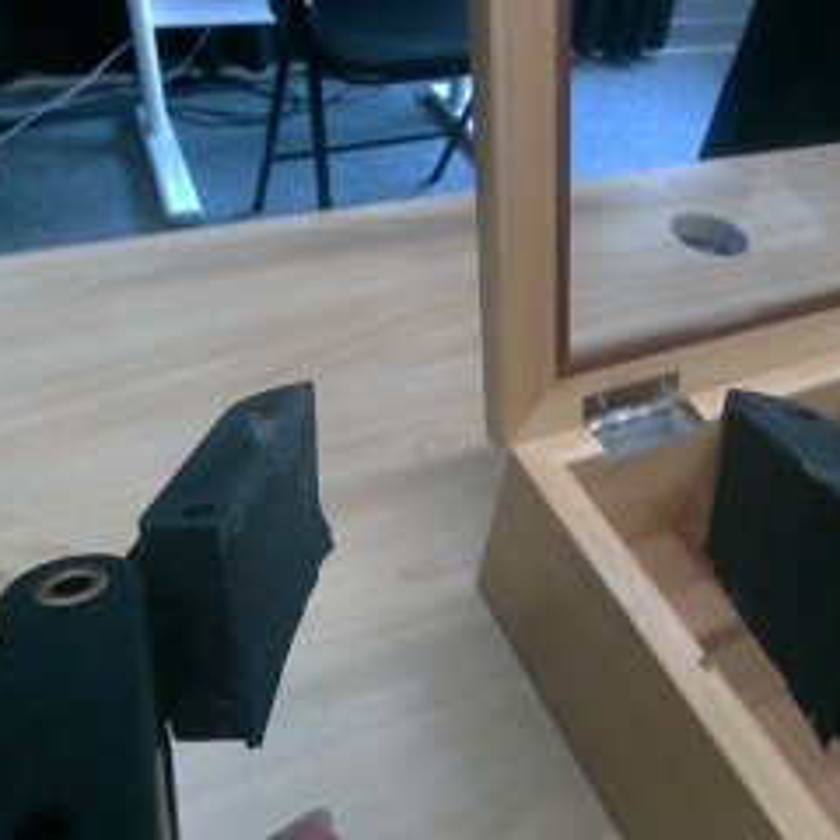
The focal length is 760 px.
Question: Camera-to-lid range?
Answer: 256 mm

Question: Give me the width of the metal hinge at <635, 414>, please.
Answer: 20 mm

